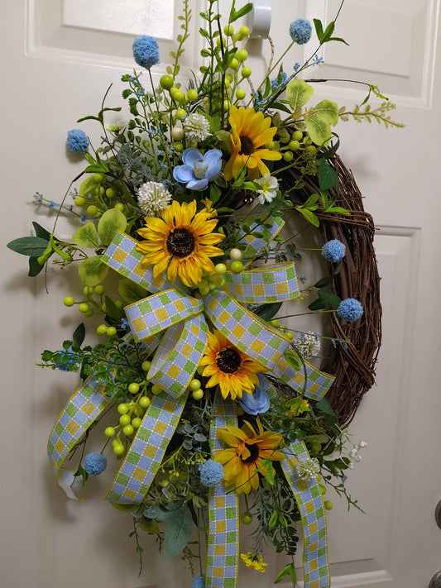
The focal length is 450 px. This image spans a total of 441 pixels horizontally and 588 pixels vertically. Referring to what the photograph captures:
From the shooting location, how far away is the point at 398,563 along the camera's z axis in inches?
40.6

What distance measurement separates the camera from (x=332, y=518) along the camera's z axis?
3.19 feet

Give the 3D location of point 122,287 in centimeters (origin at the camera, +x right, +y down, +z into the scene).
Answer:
(-16, -1, 75)

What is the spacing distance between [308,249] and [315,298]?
0.47ft

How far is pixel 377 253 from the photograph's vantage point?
3.15 feet

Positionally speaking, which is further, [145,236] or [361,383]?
[361,383]

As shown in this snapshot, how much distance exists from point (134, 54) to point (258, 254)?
367 millimetres

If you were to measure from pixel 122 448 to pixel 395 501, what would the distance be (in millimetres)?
678

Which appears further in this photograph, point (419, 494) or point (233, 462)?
point (419, 494)

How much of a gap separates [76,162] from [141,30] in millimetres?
266

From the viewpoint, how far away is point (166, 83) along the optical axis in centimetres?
68

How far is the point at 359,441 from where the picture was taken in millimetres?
974

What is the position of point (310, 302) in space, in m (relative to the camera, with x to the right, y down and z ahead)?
(0.18, 0.02, 0.91)

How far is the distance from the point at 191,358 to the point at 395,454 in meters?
0.61

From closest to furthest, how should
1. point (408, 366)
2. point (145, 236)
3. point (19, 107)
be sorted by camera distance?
point (145, 236) < point (19, 107) < point (408, 366)

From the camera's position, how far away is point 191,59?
2.73 ft

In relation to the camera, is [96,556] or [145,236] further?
[96,556]

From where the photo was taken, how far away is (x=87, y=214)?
80 centimetres

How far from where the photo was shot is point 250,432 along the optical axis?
0.75 meters

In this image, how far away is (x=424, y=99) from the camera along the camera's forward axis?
97cm

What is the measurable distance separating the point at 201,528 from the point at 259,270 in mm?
463

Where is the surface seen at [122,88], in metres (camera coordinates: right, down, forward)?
(-0.18, -0.37, 0.81)

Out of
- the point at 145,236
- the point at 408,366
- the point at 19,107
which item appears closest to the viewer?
the point at 145,236
